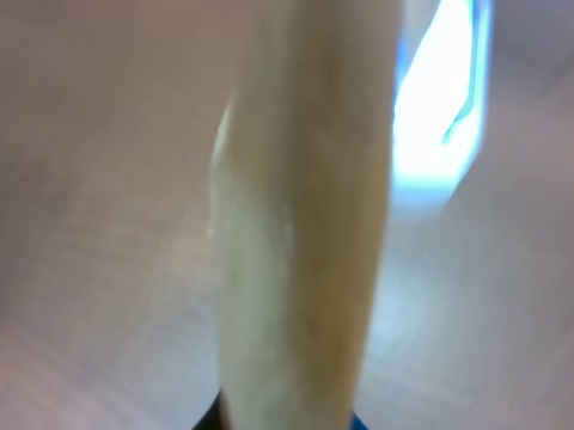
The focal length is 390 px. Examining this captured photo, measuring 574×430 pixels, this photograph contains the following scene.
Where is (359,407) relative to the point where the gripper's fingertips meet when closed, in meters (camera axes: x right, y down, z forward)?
(0.047, 0.095, 0.164)

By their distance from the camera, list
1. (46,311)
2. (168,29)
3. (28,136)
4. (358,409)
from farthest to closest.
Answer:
(168,29)
(28,136)
(46,311)
(358,409)

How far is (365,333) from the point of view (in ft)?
0.894

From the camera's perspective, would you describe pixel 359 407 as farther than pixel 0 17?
No

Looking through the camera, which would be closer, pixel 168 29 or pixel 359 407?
pixel 359 407

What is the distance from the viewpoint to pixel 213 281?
0.288m

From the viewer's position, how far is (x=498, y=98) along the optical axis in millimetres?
322

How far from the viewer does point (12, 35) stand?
0.365 metres

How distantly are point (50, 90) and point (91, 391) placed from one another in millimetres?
257

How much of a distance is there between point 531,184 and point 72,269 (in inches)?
14.21

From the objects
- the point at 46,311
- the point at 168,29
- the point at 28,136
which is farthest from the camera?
the point at 168,29

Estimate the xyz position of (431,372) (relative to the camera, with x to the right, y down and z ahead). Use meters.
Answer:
(0.099, 0.108, 0.263)

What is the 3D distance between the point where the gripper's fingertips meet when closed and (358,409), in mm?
196

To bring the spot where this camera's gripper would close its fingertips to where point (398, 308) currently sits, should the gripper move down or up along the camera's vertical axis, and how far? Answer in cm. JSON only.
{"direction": "down", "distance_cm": 3.3}

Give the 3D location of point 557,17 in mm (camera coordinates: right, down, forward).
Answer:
(212, -155, 296)

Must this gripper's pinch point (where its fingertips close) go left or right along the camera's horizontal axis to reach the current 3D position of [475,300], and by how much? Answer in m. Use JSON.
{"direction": "right", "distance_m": 0.134}

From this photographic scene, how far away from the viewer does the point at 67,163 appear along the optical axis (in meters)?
0.323

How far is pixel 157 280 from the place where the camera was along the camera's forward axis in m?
0.291

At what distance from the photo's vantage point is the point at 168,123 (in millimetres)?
329

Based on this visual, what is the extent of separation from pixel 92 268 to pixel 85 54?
20.0 centimetres

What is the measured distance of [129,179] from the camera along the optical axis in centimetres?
31.6

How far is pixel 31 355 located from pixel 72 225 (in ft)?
0.322

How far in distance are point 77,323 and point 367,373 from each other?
212 mm

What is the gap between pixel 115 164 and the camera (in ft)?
1.053

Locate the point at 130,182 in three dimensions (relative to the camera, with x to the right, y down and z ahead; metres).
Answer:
(-0.126, -0.027, 0.315)

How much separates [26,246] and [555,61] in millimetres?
443

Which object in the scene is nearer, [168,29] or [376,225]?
[376,225]
